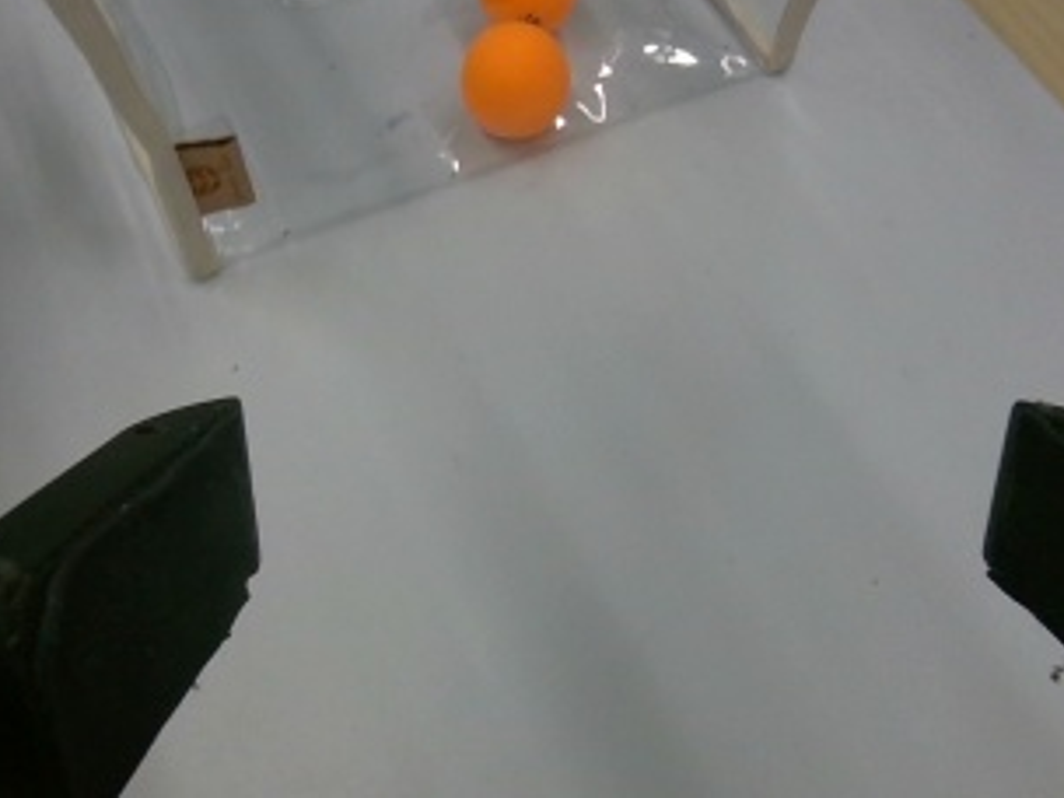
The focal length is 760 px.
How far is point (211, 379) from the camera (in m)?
0.25
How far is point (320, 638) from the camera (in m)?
0.22
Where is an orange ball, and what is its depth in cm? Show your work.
Pixel: (516, 71)
Opposite edges: (516, 22), (516, 138)
Span in pixels = 138 - 22 = 116 px
Physical span ≈ 4.0 cm
Distance from the camera = focal length · physical span / span in pixels = 760 · 4.0 / 116 = 26.2 cm
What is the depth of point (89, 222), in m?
0.27
